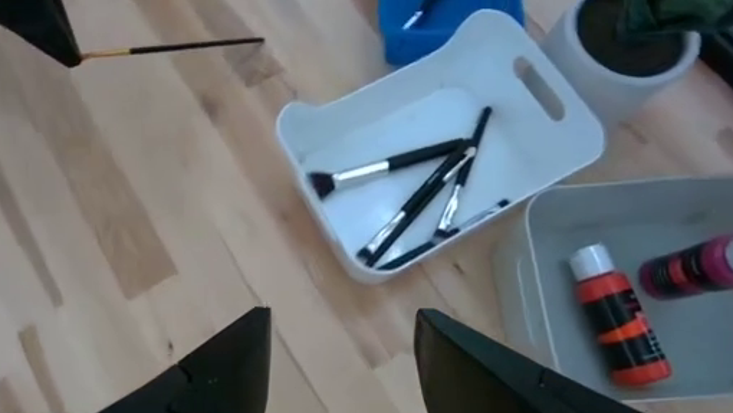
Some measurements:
(1) Which way must you shift to be aligned with the pink bottle at (x=713, y=266): left or right?
A. right B. left
Solution: A
(2) How far off is the pink bottle at (x=713, y=266) from whoever took this picture?
A. 11.5 inches B. 6.0 inches C. 22.0 inches
Solution: A
(3) sideways + vertical offset from gripper axis to the white tray at (x=413, y=110)
A. right by 3.4 inches, up by 1.0 inches B. right by 3.4 inches, down by 1.0 inches C. left by 3.4 inches, up by 1.0 inches D. left by 3.4 inches, down by 1.0 inches
Solution: A
